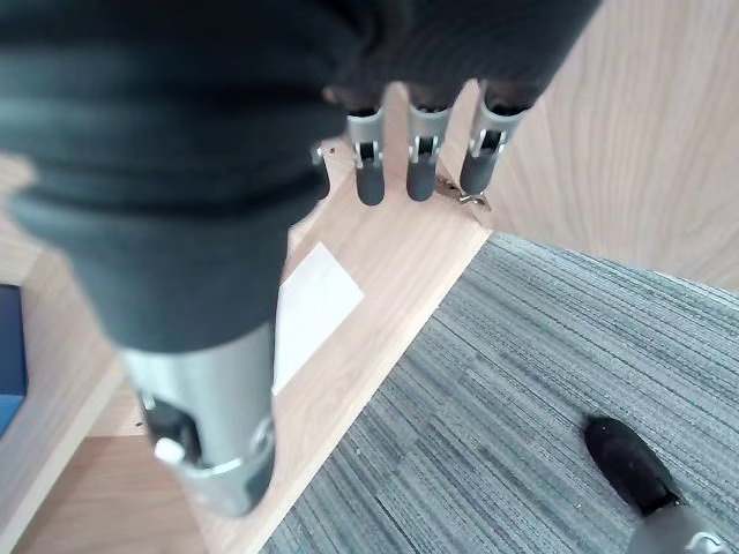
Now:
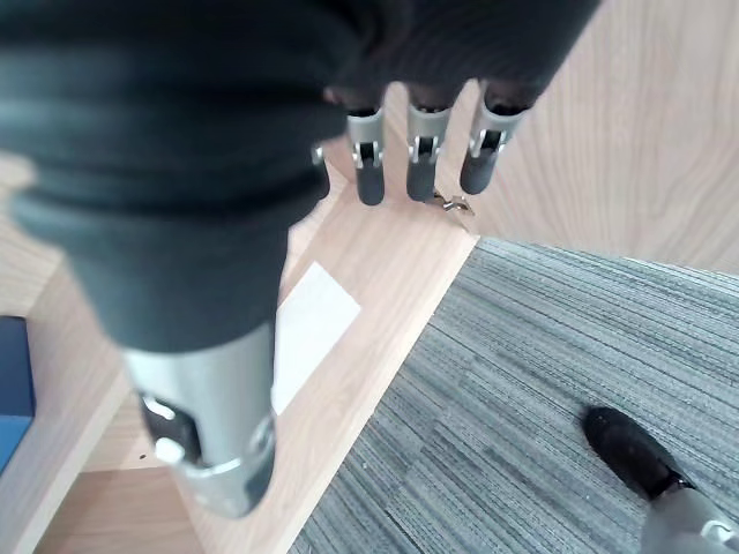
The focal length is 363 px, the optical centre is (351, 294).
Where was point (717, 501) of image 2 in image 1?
[710, 523]
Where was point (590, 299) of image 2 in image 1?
[603, 307]
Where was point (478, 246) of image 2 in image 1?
[490, 241]
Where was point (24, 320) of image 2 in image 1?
[18, 289]
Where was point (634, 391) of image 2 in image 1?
[638, 406]
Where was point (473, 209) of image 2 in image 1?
[491, 204]
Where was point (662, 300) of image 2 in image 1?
[678, 316]
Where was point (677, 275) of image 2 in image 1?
[697, 291]
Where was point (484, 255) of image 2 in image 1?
[496, 251]
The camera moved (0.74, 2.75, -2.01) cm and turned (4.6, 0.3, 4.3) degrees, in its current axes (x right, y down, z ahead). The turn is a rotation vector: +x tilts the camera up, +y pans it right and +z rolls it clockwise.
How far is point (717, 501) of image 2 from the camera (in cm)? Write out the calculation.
Same point in image 1: (710, 523)
Lens distortion: too large to triangulate
Estimated depth ≈ 42.8 cm
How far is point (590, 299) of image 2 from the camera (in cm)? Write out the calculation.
Same point in image 1: (603, 307)
Lens distortion: small
With the camera's turn undone = (603, 307) rotated by (-4.6, -0.3, -4.3) degrees = (603, 317)
Shift in y = 317 - 299 = 18 px
Pixels from centre = 317 - 294 = 23 px
Depth = (focal length · move down - pixels from centre · move ahead) / shift = (363 · 2.75 - 23 · (-2.01)) / 18 = (998.25 - (-46.23)) / 18 = 1044.48 / 18 = 58.0 cm
